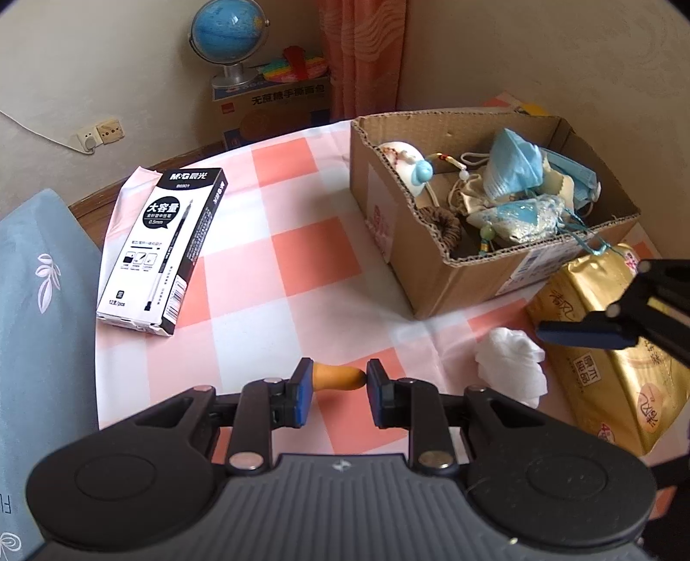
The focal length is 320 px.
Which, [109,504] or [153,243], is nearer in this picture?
[109,504]

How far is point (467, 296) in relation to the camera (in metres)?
0.189

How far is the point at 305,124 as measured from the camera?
0.884 m

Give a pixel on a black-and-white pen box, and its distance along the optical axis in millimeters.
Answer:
[161,250], 215 millimeters

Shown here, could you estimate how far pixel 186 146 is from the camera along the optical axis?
1003 mm

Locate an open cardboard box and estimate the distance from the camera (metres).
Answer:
(414, 241), 0.174 metres

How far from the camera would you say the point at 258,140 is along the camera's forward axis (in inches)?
34.44

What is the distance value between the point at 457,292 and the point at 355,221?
0.107 meters

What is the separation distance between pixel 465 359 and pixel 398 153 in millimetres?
144

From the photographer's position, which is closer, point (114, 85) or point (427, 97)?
point (427, 97)

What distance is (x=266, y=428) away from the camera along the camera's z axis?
0.235 feet

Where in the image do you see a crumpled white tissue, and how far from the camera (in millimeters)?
(513, 371), 156 millimeters

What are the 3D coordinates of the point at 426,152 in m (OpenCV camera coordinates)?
(0.068, -0.108, 0.250)

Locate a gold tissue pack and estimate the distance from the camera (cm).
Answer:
(604, 371), 13.7 cm

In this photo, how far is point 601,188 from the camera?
0.731ft

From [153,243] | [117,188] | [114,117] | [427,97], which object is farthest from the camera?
[117,188]

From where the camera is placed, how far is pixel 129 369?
187 millimetres

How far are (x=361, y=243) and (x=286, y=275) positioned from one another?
2.37 inches

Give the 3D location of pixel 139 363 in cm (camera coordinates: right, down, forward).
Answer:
(-14.5, 5.8, 19.0)

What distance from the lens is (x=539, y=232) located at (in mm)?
175

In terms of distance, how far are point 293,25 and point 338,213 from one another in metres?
0.951
